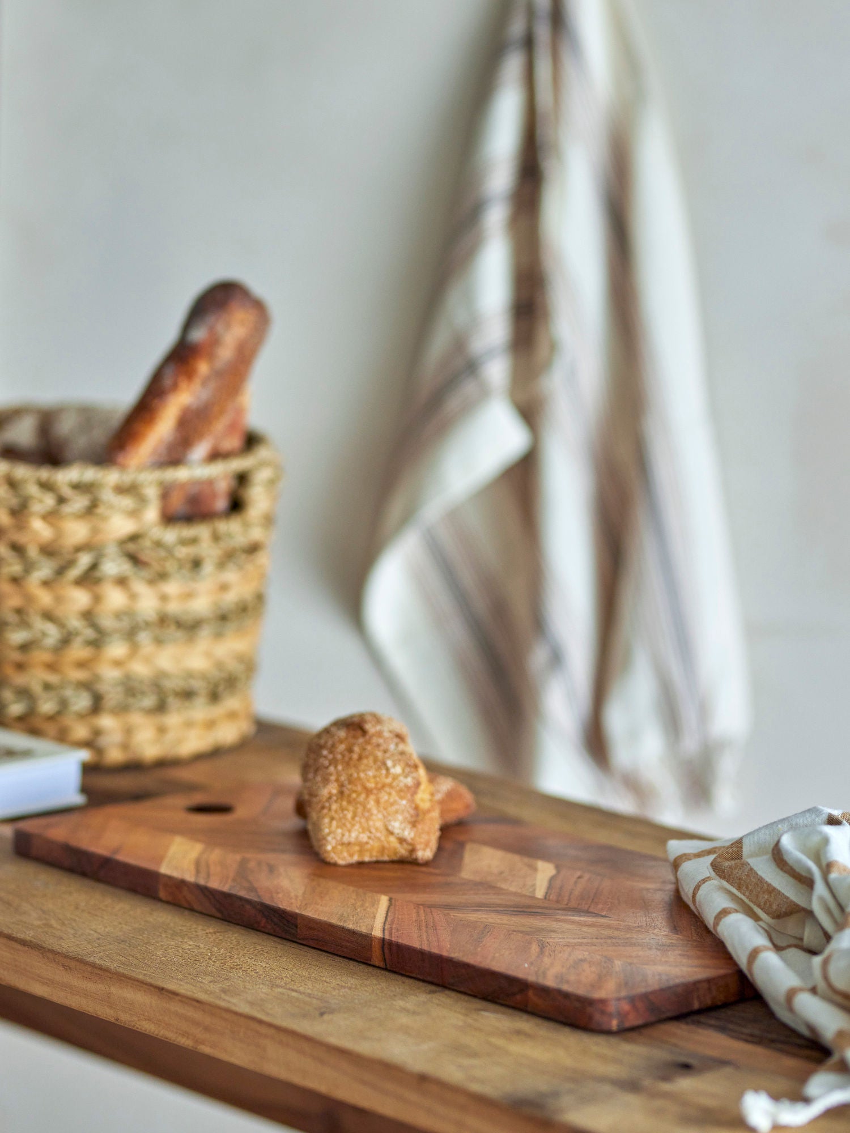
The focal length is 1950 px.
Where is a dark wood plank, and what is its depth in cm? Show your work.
Location: (417, 912)
Edge pixels: (26, 821), (746, 980)
Size in pixels = √((746 − 26)² + (980 − 821)²) = 737 px
Actual size ≈ 42.0 cm
Distance from the camera = focal length × actual size / size in pixels = 1950 × 42.0 / 737 = 111.1 cm
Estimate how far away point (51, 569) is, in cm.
139.8
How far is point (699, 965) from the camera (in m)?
1.033
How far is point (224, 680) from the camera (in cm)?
149.2
